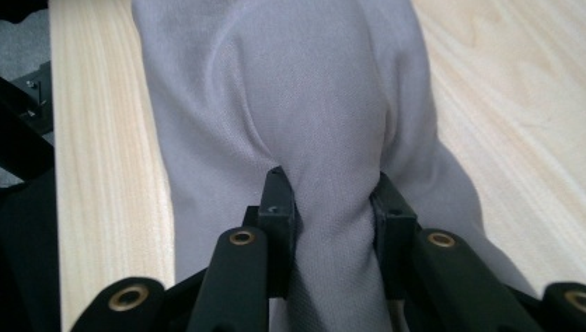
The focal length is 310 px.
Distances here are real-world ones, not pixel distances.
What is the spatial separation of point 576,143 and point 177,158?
183 millimetres

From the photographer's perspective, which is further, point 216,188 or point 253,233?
point 216,188

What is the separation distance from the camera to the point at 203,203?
0.424 ft

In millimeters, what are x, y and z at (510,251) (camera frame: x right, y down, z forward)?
(86, 34, 119)

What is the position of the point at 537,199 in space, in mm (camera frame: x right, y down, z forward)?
(103, 14, 127)

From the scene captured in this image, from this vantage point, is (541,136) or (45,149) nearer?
(541,136)

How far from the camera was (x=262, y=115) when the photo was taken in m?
0.096

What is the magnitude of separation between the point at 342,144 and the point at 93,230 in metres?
0.136

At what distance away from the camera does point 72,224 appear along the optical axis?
0.501ft

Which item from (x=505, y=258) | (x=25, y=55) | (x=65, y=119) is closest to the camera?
(x=505, y=258)

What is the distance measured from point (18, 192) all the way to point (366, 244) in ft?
1.194

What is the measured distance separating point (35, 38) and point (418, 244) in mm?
1828

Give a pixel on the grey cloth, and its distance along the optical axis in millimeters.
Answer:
[306, 104], 87 millimeters

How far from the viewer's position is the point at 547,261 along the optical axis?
0.385 ft

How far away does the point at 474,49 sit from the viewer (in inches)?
6.30

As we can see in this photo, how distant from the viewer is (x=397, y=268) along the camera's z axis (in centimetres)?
7.9

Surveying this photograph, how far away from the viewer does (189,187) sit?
0.138 meters

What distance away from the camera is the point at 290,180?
0.288ft
